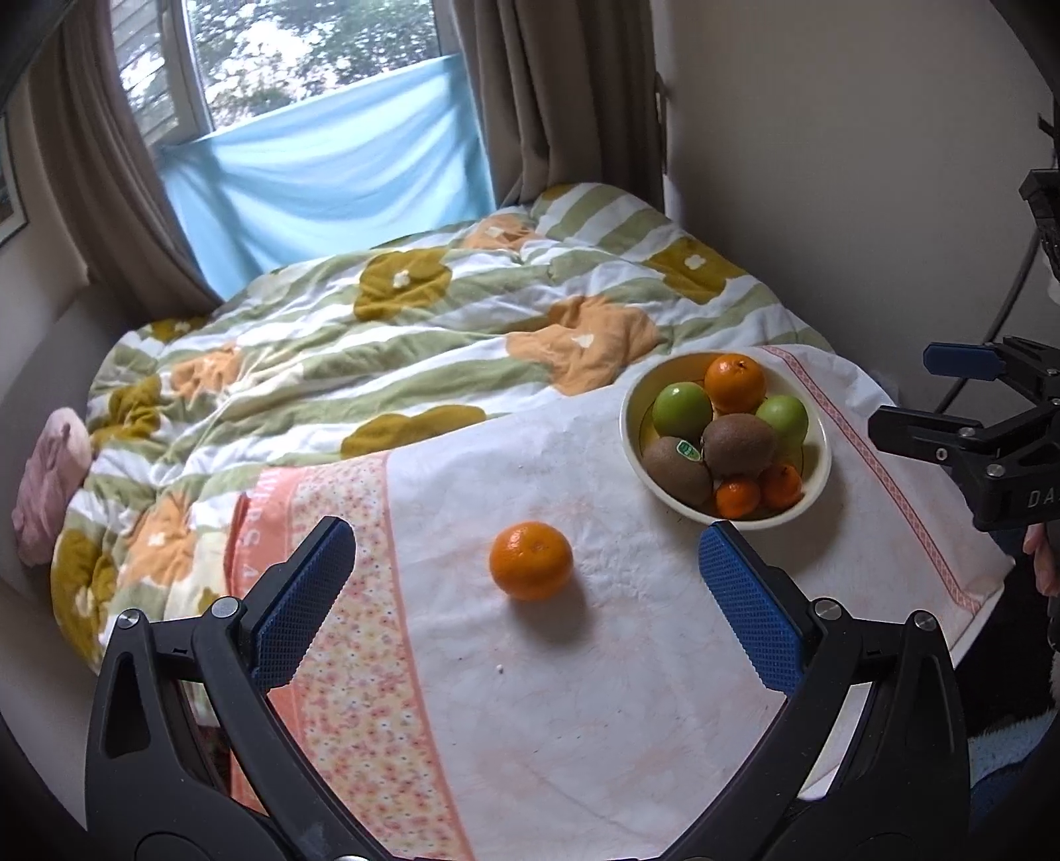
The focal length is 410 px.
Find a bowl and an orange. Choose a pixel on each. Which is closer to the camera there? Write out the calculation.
Bowl: at (682, 369), depth ≈ 38.4 cm
Orange: at (531, 560), depth ≈ 25.2 cm
Comparison: 25.2 < 38.4
Answer: orange
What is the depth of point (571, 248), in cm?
89.2
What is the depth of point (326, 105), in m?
0.944
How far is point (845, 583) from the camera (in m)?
0.230
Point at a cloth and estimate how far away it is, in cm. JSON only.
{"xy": [580, 724], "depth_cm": 20.5}
